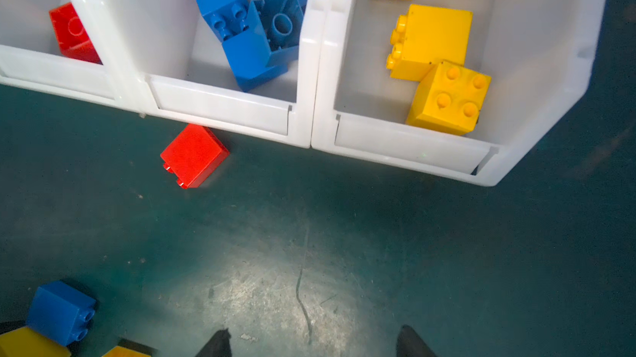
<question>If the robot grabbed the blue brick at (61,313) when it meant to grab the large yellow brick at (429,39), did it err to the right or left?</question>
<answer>Left</answer>
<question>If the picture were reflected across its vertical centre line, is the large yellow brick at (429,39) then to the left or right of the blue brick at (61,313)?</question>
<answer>Left</answer>
